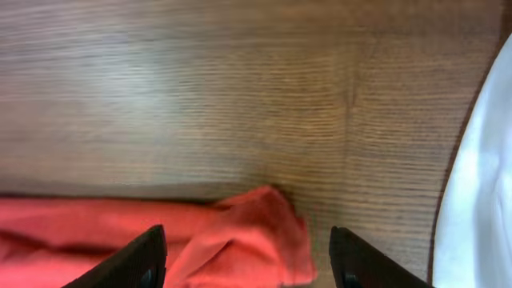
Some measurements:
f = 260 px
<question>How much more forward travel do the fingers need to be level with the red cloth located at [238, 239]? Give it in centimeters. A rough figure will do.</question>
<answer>3 cm</answer>
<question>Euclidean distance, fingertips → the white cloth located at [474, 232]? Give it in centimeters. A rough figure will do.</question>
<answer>11 cm</answer>
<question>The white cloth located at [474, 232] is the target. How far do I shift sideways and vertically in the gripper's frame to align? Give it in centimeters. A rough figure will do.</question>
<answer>Right by 11 cm; down by 2 cm</answer>
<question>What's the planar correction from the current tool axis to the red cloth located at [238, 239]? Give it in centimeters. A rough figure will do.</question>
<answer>Left by 1 cm; down by 3 cm</answer>
